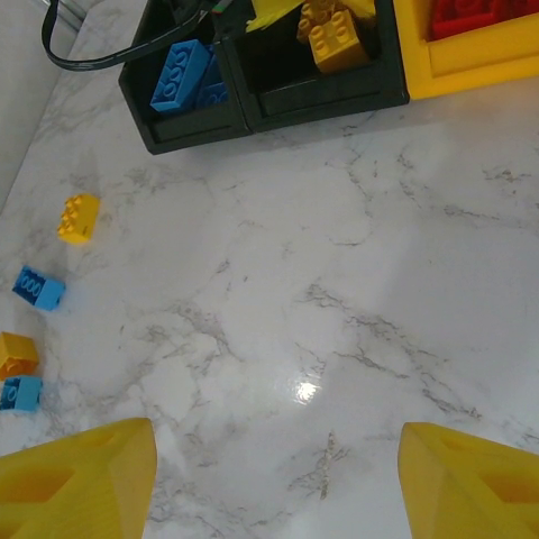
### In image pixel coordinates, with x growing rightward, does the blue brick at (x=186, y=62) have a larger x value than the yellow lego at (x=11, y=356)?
yes

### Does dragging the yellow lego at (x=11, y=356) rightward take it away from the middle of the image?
no

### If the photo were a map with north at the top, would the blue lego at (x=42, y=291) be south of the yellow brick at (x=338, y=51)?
yes

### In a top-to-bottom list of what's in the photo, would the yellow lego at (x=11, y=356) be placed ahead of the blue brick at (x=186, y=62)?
no

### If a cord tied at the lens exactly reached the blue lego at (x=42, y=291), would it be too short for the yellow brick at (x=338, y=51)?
no

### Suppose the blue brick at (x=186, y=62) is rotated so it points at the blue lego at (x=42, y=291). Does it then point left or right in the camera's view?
left

